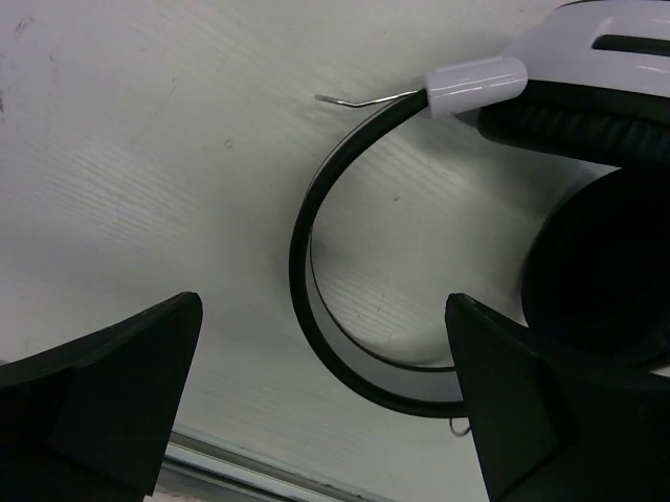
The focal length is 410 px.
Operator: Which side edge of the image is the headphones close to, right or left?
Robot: Right
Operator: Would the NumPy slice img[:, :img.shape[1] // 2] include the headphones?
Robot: No
